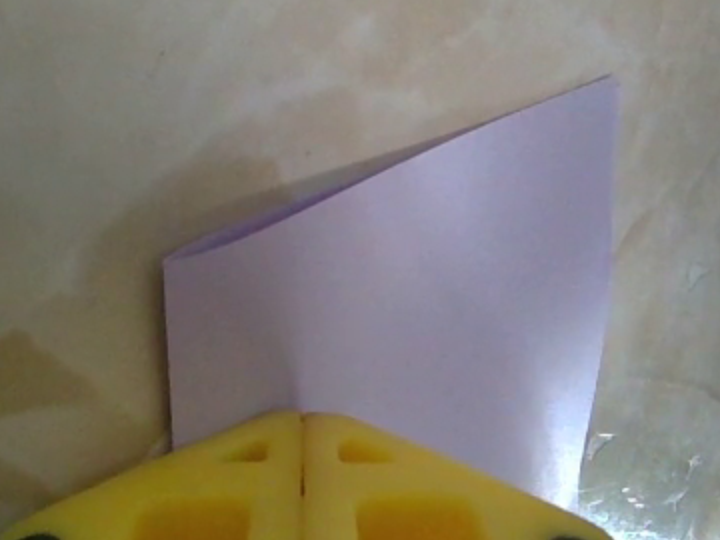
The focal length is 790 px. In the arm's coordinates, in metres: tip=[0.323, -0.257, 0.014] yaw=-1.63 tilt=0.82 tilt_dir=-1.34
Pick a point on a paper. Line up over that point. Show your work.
Paper: pixel (425, 299)
Spot straight below the gripper: (291, 447)
Error right in the picture ≈ 0.024 m
Error up in the picture ≈ 0.012 m
Picture right, in the arm's axes = (cos(yaw), sin(yaw)) = (cos(-1.63), sin(-1.63)) = (-0.059, -0.998)
Picture up, in the arm's axes = (-sin(yaw), cos(yaw)) = (0.998, -0.059)
Move = error right · picture right + error up · picture up = 0.024 · (-0.059, -0.998) + 0.012 · (0.998, -0.059) = (0.011, -0.025) m
New position = tip + move = (0.323, -0.257) + (0.011, -0.025) = (0.334, -0.282) m
Distance to move = √(0.011² + (-0.025)²) = 0.027 m
Lined up before the move (within 0.02 m)? 0.027 ≥ 0.02, so no
